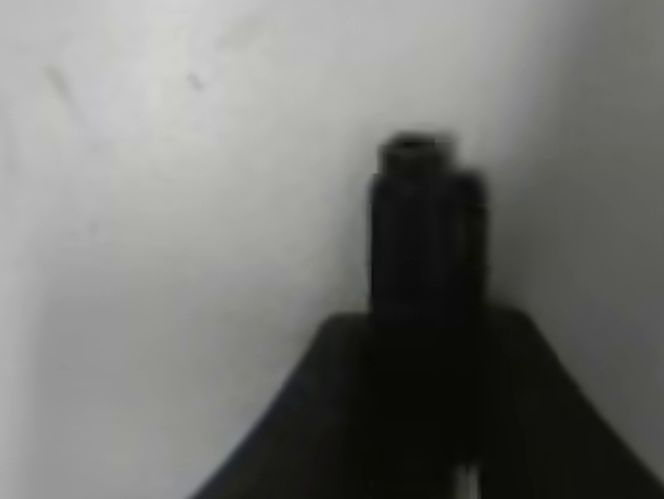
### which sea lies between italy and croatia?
the adriatic sea lies between italy and croatia.

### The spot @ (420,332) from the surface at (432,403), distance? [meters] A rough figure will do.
0.01

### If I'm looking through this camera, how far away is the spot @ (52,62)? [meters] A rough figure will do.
0.10

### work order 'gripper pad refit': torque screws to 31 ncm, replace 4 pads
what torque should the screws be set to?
31 ncm

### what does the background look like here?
it's a plain, pale grey surface with a few faint marks, darker towards the right.

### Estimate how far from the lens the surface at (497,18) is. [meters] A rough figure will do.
0.09

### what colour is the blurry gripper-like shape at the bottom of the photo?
black

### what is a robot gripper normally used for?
grabbing and holding things

